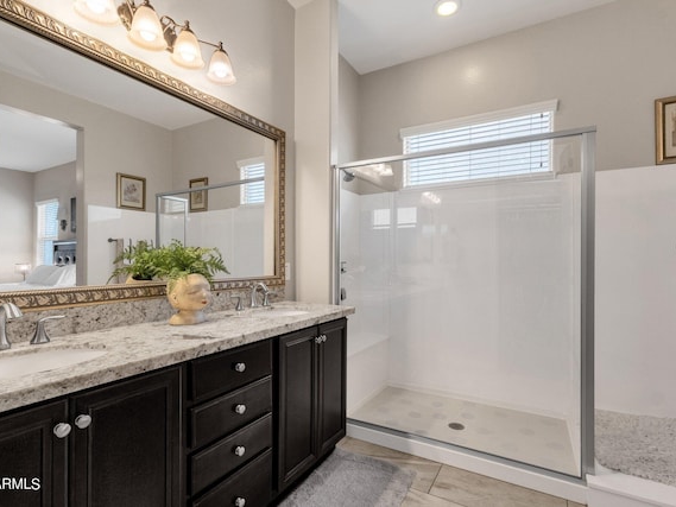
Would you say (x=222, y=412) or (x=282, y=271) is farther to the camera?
(x=282, y=271)

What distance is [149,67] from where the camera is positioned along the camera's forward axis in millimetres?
1544

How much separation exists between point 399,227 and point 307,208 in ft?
2.87

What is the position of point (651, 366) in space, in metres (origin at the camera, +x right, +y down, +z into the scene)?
(2.08, 0.75, 2.30)

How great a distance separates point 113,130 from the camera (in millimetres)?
1462

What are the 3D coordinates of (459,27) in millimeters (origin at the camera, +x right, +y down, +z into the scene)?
(954, -1776, 2722)

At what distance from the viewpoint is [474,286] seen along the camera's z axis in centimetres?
269

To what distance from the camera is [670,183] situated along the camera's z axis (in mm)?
2250

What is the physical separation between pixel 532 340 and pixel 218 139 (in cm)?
246

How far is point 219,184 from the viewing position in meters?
1.91

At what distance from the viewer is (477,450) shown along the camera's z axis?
195 cm

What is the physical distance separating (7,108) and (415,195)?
7.95 ft

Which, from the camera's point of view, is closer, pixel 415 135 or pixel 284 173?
pixel 284 173

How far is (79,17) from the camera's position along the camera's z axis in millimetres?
1308

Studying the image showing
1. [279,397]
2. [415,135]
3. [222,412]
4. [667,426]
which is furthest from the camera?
[415,135]

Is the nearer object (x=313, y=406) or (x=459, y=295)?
(x=313, y=406)

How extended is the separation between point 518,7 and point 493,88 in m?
0.54

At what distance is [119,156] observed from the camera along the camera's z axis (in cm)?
149

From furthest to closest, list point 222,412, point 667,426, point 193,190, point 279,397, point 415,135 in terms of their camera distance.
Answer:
1. point 415,135
2. point 667,426
3. point 193,190
4. point 279,397
5. point 222,412

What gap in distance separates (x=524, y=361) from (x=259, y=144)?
2.39 meters

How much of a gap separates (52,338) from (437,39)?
3.23 m

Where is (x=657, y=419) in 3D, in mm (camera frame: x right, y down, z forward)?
(2049, 1068, 2226)

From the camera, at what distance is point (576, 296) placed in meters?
2.07
